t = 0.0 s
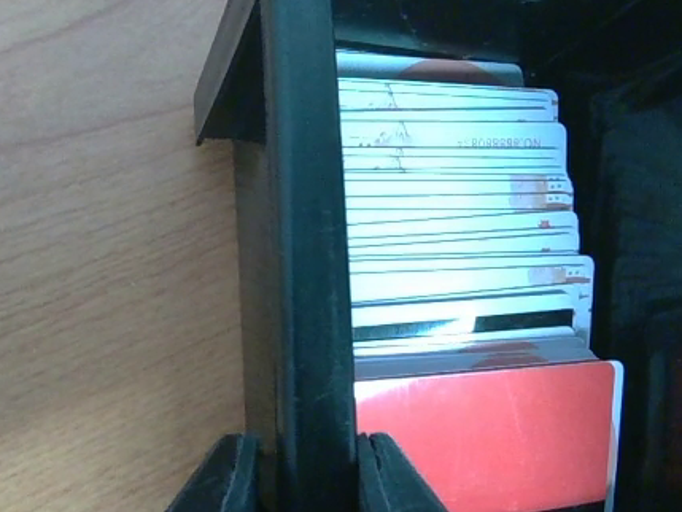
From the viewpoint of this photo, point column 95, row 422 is 14.0 cm away.
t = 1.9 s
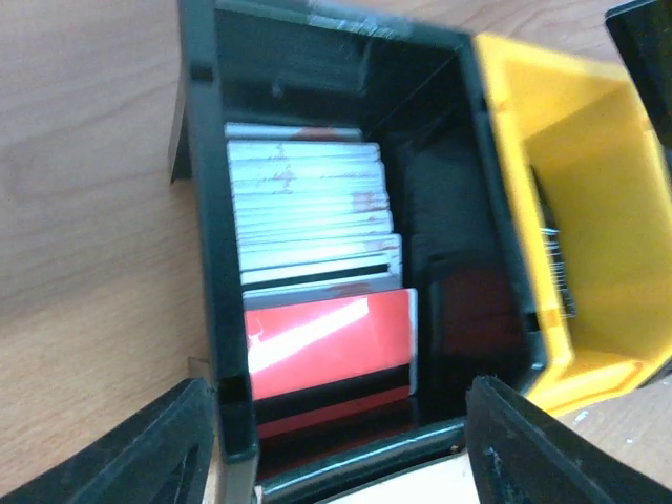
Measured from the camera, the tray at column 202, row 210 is 11.0 cm away.
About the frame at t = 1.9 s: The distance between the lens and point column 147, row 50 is 19.3 cm.
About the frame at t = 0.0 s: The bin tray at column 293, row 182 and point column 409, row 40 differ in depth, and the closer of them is the bin tray at column 293, row 182.
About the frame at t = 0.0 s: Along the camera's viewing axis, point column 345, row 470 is 8.2 cm out.
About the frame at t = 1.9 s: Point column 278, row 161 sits 18.8 cm from the camera.
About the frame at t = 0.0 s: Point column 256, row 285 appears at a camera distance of 13.4 cm.
